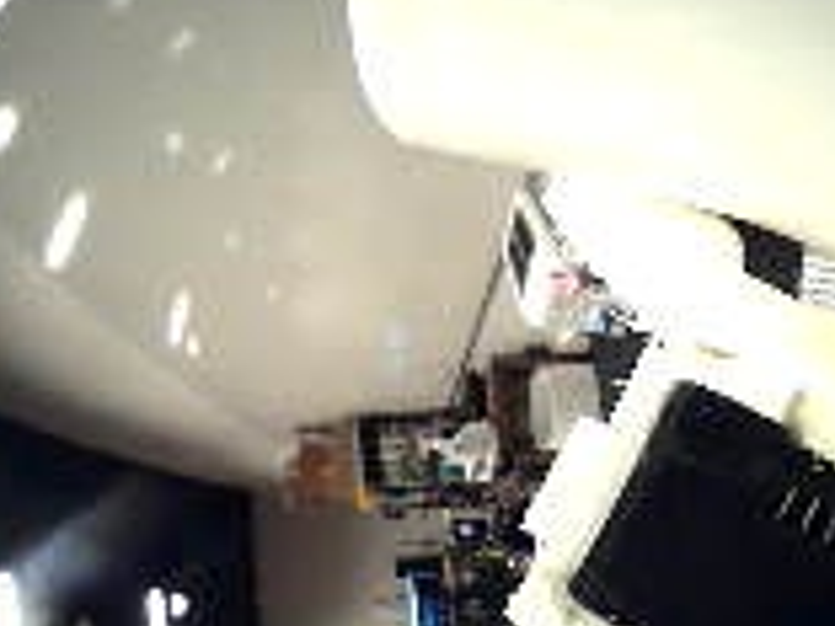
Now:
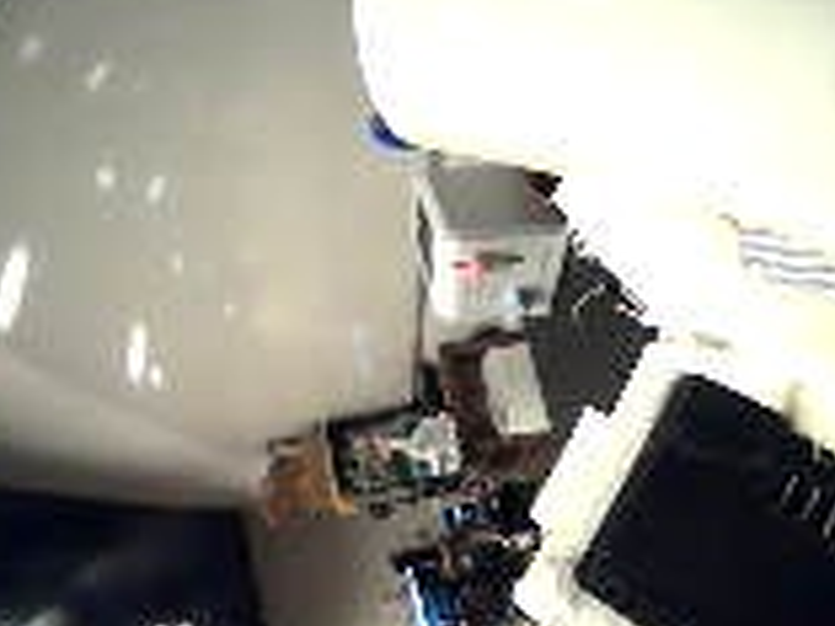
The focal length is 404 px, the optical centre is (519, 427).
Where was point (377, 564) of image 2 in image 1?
[379, 566]
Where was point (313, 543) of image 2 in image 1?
[319, 536]
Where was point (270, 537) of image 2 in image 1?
[279, 523]
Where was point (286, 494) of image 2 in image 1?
[308, 482]
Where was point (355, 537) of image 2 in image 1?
[362, 537]
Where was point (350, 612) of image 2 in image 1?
[344, 610]
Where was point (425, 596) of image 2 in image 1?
[422, 605]
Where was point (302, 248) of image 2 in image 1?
[383, 242]
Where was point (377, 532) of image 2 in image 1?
[384, 534]
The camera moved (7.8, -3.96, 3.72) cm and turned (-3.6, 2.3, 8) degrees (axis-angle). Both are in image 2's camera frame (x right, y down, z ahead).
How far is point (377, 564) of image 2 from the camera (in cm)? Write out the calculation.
Match in image 1: (379, 566)
Lens distortion: too large to triangulate
Depth by eye ≈ 600.1 cm
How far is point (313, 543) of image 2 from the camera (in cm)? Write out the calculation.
Match in image 1: (319, 536)
Lens distortion: too large to triangulate
Depth by eye ≈ 603.9 cm
